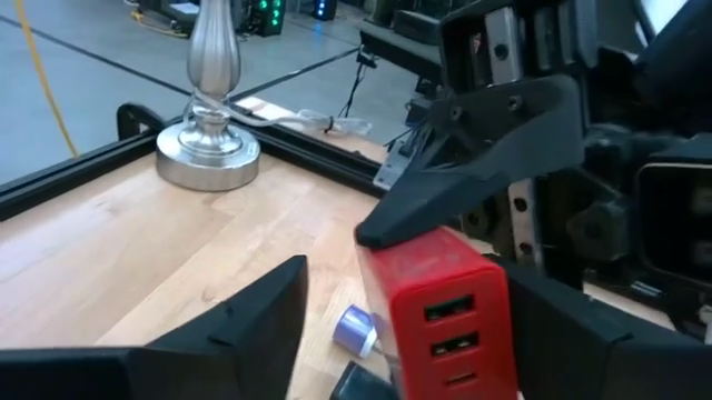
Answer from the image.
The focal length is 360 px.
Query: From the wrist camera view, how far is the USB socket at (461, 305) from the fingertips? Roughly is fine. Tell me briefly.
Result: 3 cm in a straight line.
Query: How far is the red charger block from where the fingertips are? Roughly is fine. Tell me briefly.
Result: About 3 cm from the red charger block.
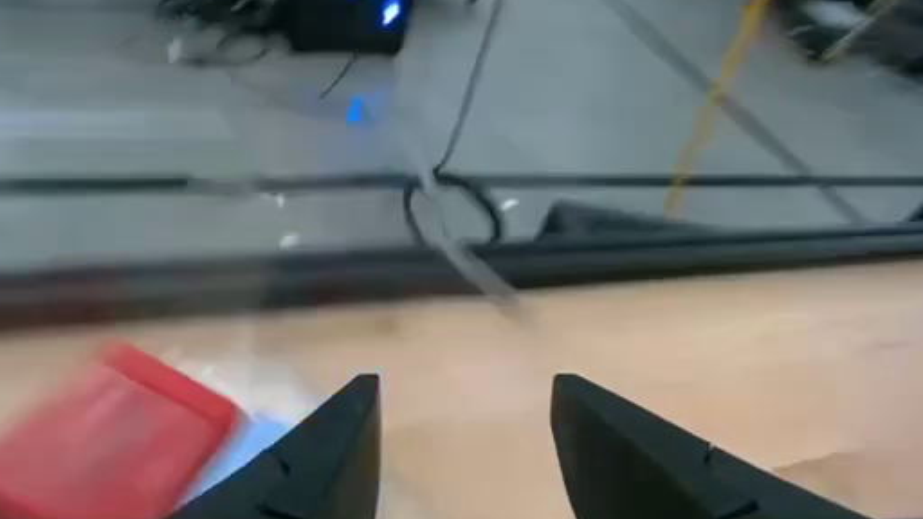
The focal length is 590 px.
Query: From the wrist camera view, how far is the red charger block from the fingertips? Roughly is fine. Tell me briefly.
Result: 9 cm in a straight line.
